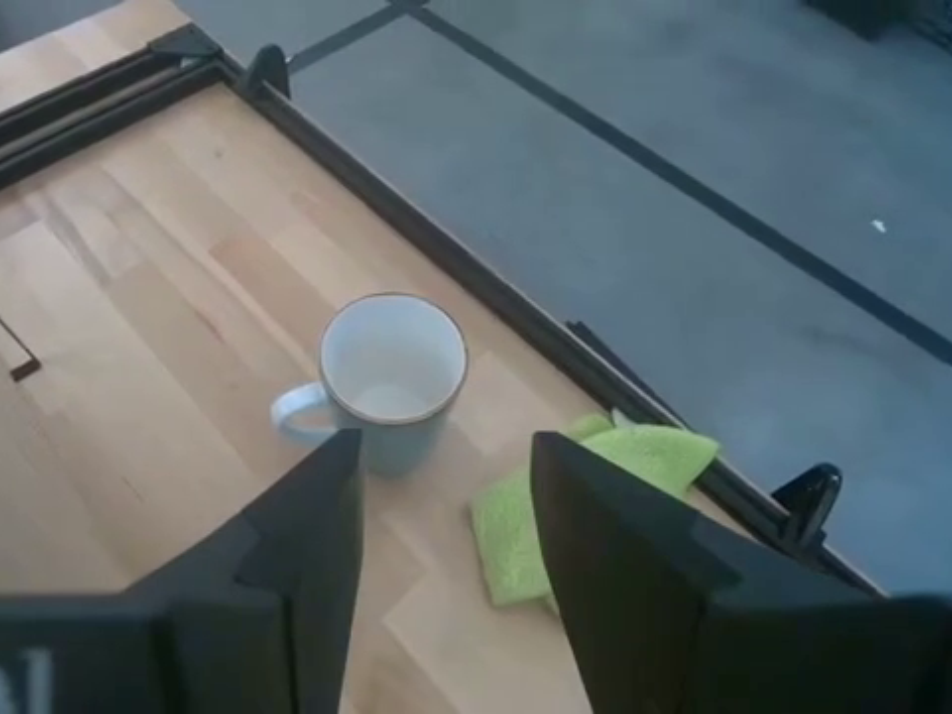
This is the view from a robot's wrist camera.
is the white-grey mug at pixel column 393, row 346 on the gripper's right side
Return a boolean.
false
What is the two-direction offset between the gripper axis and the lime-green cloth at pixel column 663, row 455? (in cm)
The gripper should go 18.0 centimeters to the right and 17.7 centimeters down.
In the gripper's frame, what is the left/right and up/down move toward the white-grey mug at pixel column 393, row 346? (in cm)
The in-plane displacement from the gripper axis to the white-grey mug at pixel column 393, row 346 amounts to 1.6 centimeters to the left and 8.2 centimeters down.
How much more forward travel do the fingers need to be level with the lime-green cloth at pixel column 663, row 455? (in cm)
It's 31.8 centimeters.
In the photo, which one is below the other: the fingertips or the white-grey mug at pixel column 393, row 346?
In the photo, the fingertips are below the white-grey mug at pixel column 393, row 346.
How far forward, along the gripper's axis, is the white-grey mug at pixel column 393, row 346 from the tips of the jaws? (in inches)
Roughly 11.4 inches ahead of the tips.
